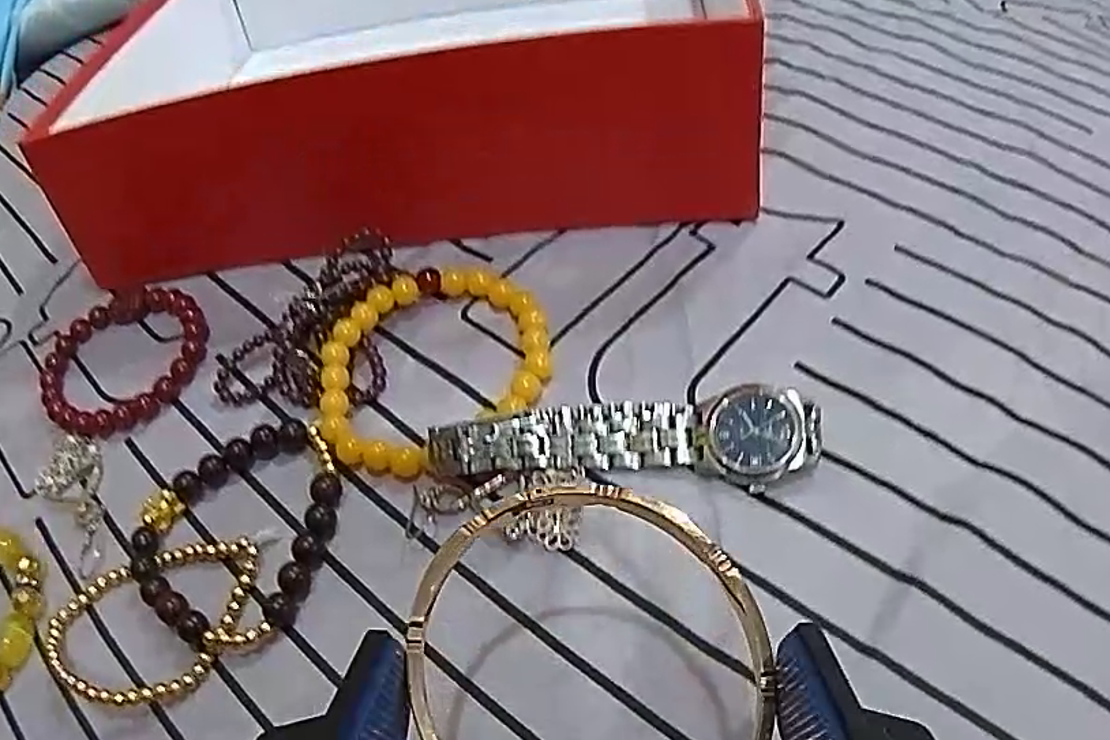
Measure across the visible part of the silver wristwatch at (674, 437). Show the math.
Actual span ≈ 9.0 cm
Edges: (427, 437), (820, 437)
Apparent span = 820 - 427 = 393 px
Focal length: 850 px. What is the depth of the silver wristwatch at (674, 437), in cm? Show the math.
Depth = focal length × actual span / apparent span = 850 × 9.0 / 393 = 19.5 cm
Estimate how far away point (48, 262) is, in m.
0.282
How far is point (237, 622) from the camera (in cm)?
18.3
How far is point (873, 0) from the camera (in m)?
0.334
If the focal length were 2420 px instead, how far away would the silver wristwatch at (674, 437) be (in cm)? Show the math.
Depth = focal length × actual span / apparent span = 2420 × 9.0 / 393 = 55.4 cm
